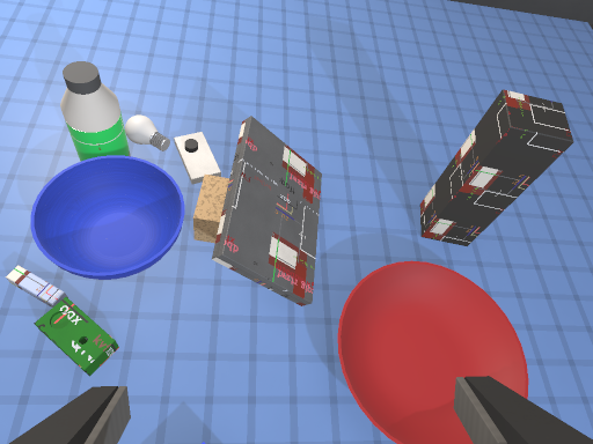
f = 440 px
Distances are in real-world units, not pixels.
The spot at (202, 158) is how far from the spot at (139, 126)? approximately 7.7 centimetres
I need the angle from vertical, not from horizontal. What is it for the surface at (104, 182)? approximately 35 deg
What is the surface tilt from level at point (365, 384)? approximately 34 deg
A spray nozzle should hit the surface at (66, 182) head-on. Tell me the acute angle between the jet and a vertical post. approximately 74 deg
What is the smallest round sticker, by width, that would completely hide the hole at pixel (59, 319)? approximately 1.6 centimetres
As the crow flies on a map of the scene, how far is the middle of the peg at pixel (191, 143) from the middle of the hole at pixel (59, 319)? approximately 23.7 centimetres
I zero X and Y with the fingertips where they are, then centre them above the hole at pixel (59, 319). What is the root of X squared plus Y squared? approximately 19.3 centimetres
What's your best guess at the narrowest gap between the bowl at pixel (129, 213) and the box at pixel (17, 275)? approximately 2.0 centimetres
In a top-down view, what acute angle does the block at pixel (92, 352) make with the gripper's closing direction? approximately 38 deg
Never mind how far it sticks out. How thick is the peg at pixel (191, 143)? approximately 1.6 centimetres
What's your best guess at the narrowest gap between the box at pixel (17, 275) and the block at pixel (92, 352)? approximately 0.6 centimetres
